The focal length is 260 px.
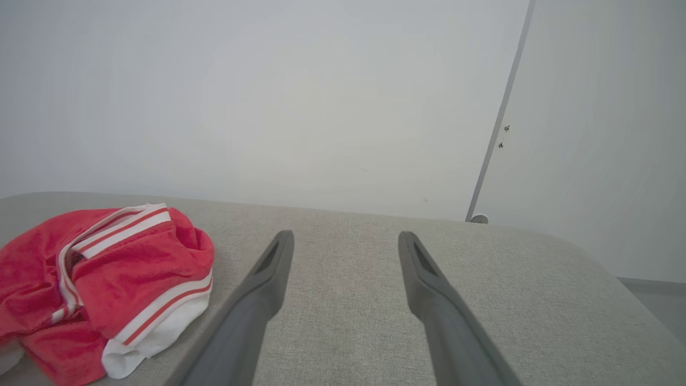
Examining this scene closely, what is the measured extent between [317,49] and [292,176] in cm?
26.9

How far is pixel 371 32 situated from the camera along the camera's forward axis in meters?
0.47

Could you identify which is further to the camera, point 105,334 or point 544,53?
point 544,53

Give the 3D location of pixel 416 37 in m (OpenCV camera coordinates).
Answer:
(0.131, -0.277, 0.464)

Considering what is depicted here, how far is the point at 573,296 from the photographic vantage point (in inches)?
11.59

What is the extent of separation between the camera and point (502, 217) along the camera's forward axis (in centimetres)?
67.3

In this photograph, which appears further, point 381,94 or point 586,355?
point 381,94

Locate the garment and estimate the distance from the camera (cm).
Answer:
(107,262), 20.2 cm

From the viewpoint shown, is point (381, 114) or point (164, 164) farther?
point (164, 164)

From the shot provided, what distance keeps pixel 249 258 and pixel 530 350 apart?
299 millimetres

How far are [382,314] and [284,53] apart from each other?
0.47 metres

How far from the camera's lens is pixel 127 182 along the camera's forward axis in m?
0.66

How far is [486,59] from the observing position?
1.539 feet

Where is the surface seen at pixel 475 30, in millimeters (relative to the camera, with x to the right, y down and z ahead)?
(231, -283, 451)

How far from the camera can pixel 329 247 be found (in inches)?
13.57

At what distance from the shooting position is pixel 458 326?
6.6cm

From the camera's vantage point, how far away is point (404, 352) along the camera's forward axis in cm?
22.5

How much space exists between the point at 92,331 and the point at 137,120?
21.23 inches
